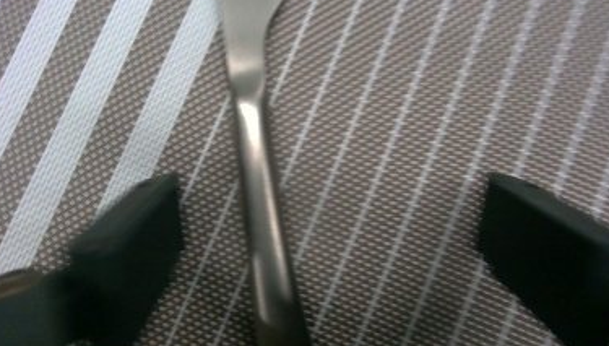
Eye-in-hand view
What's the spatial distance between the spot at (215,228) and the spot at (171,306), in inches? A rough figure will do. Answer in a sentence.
The spot at (215,228) and the spot at (171,306) sit about 1 inch from each other.
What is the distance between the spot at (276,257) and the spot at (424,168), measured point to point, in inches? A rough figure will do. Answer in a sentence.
The vector from the spot at (276,257) to the spot at (424,168) has a length of 2 inches.
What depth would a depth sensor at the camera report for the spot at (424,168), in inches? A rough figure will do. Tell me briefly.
The spot at (424,168) sits 4 inches from the camera.
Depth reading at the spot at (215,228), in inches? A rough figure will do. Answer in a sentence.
The spot at (215,228) has a depth from the camera of 4 inches.
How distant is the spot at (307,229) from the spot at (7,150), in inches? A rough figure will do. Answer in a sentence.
Taking depth into account, the spot at (7,150) and the spot at (307,229) are 4 inches apart.
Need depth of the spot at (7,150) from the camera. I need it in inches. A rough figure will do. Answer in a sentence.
In camera coordinates, the spot at (7,150) has a depth of 4 inches.
